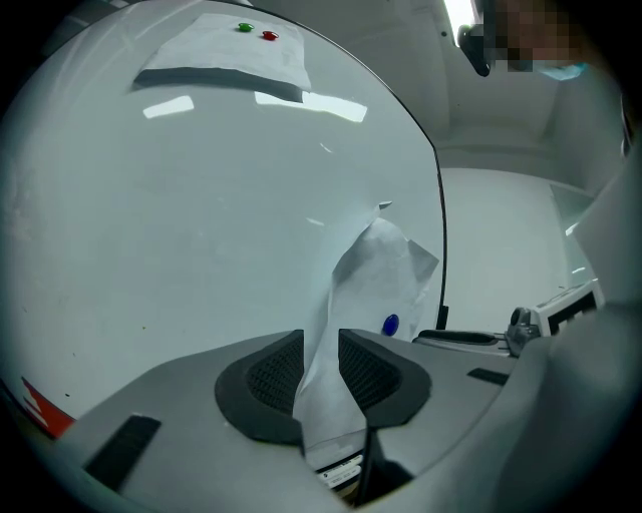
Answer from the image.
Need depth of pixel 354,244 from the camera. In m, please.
0.148 m
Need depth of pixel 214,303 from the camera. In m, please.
0.084 m
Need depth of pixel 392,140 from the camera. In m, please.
0.230 m
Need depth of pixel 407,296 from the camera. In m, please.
0.206 m
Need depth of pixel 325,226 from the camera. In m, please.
0.134 m
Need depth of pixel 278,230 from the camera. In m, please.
0.111 m
